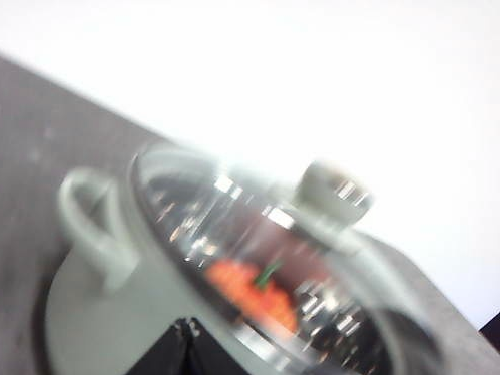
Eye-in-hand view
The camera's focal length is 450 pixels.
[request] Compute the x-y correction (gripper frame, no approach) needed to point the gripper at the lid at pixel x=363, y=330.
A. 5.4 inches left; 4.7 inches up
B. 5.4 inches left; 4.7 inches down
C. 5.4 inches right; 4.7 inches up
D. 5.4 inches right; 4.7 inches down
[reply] D.
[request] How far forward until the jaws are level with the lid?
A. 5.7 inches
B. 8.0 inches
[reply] B.
